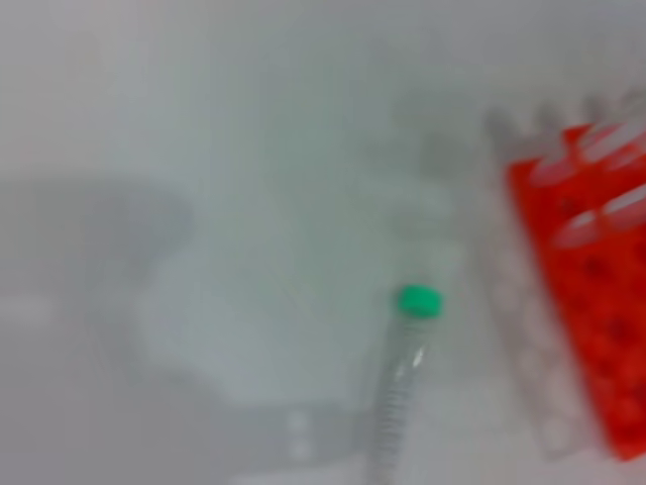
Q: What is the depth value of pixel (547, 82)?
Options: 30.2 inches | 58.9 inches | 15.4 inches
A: 15.4 inches
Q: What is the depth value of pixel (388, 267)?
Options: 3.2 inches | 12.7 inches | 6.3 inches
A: 12.7 inches
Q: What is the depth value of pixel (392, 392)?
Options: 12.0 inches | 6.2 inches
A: 12.0 inches
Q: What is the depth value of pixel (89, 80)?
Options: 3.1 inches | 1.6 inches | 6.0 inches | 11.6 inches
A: 11.6 inches
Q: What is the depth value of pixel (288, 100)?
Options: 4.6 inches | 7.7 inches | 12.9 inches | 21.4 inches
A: 12.9 inches
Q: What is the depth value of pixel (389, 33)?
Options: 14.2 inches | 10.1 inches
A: 14.2 inches
